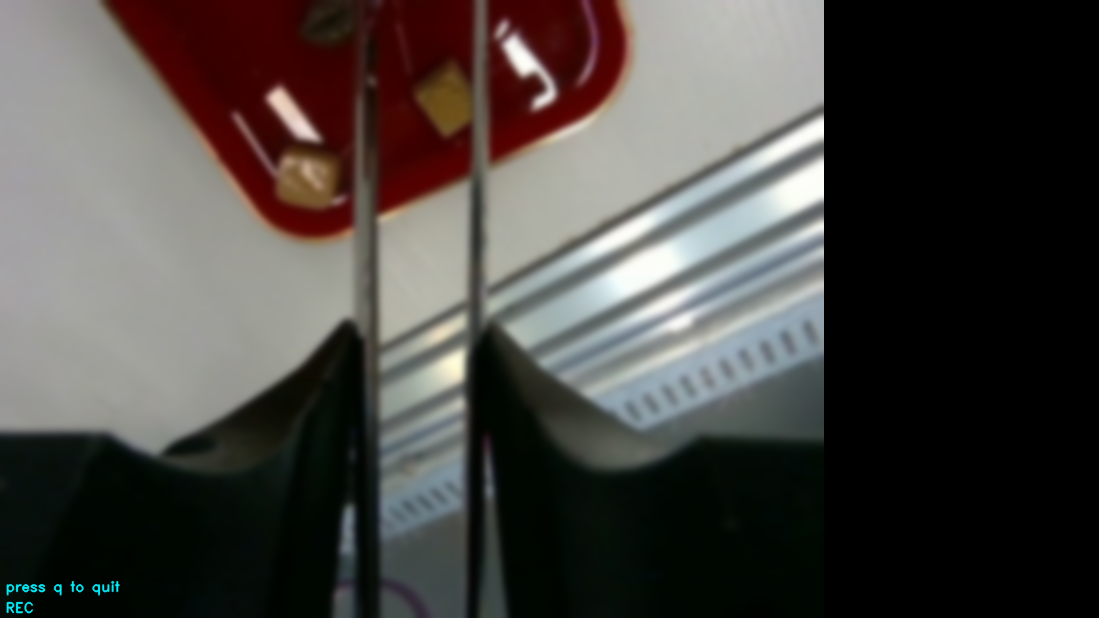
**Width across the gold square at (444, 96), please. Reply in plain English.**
2.0 centimetres or so.

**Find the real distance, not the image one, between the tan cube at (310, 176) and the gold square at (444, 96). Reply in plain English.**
Looks like 6.7 centimetres.

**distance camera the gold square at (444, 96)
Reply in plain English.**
About 22.4 centimetres.

